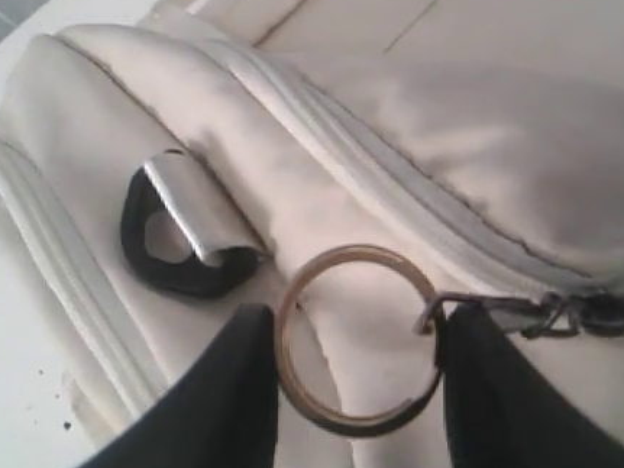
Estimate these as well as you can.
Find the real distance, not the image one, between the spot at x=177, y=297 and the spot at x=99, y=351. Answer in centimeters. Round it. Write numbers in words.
two centimetres
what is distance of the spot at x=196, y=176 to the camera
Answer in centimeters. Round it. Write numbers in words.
twenty centimetres
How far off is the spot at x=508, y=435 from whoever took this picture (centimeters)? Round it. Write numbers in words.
eight centimetres
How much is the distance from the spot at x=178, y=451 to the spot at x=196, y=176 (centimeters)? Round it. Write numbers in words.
thirteen centimetres
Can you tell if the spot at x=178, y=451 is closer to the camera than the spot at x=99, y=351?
yes
